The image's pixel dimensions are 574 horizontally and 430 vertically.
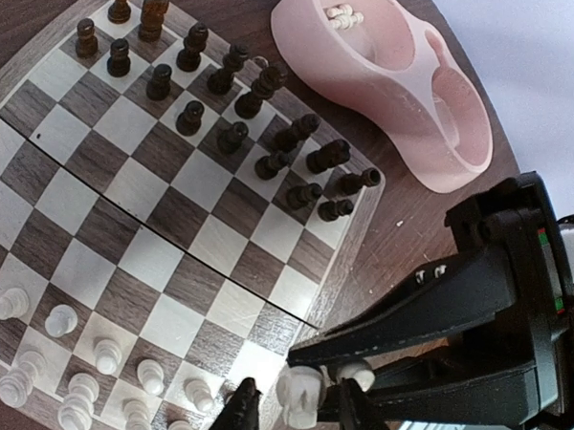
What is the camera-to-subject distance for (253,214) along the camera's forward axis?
210 mm

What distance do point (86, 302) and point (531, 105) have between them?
687 mm

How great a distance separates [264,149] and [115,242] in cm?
11.6

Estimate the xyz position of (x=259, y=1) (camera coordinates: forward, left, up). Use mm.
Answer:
(267, 28, 208)

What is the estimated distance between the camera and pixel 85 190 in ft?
0.530

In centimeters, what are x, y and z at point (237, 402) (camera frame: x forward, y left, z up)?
(7.5, 1.3, -5.0)

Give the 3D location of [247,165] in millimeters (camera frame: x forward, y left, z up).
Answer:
(213, 27, 33)

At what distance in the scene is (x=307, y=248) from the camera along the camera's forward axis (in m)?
0.225

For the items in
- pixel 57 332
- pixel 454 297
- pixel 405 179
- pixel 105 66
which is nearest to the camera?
pixel 454 297

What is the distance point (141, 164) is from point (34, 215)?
7.2 cm

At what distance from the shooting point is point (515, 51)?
1.382ft

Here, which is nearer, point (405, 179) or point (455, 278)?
point (455, 278)

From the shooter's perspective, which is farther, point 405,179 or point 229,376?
point 405,179

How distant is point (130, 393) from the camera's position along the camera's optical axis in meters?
0.156

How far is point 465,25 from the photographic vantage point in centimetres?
44.6

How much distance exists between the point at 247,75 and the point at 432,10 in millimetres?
420

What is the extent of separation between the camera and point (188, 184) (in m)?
0.192

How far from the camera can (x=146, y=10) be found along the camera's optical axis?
0.532 feet

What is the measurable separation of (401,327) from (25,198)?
0.648 ft

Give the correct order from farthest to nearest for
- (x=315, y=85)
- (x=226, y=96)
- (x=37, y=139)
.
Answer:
(x=315, y=85) → (x=226, y=96) → (x=37, y=139)

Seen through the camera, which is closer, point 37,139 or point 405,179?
point 37,139

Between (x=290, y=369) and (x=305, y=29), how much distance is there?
0.834 ft

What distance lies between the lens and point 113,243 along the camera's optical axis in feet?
0.545
